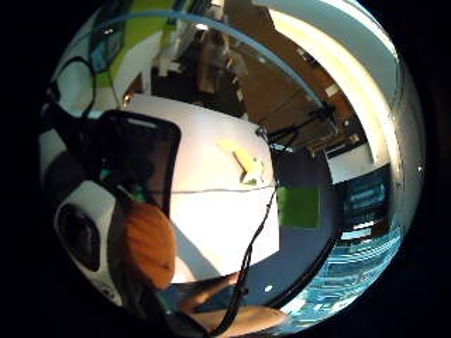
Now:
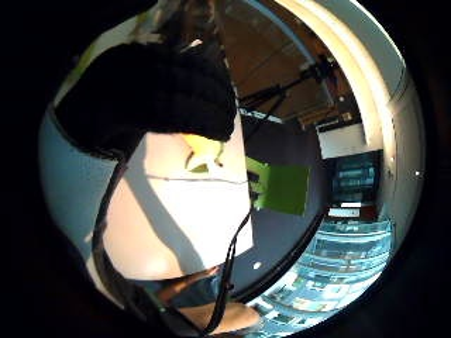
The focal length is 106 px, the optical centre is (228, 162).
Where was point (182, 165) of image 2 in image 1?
[238, 180]
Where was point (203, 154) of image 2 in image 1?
[252, 172]
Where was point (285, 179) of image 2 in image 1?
[299, 199]
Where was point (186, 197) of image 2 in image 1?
[238, 202]
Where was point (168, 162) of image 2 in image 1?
[228, 177]
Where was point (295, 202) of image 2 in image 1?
[309, 217]
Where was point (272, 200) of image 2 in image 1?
[289, 217]
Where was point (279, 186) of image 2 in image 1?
[295, 205]
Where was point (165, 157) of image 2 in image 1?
[227, 173]
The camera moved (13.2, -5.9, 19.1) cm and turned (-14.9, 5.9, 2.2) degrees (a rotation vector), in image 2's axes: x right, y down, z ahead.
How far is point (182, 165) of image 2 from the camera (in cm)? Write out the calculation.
In image 1: (238, 180)
Lens distortion: small
Corrected for the turn = (238, 180) rotated by (14.9, -5.9, -2.2) degrees = (227, 152)
Shift in x = 227 − 182 = 45 px
Pixels from centre = 227 − 228 = -1 px
Depth = (focal length × move right − pixels from centre × move ahead) / shift = (106 × 13.2 − (-1) × 19.1) / 45 = (1399.2 − (-19.1)) / 45 = 1418.3 / 45 = 31.5 cm
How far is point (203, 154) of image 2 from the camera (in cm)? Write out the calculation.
In image 1: (252, 172)
Lens distortion: small
Corrected for the turn = (252, 172) rotated by (14.9, -5.9, -2.2) degrees = (241, 144)
Shift in x = 241 − 203 = 38 px
Pixels from centre = 241 − 228 = 13 px
Depth = (focal length × move right − pixels from centre × move ahead) / shift = (106 × 13.2 − 13 × 19.1) / 38 = (1399.2 − 248.3) / 38 = 1150.9 / 38 = 30.3 cm
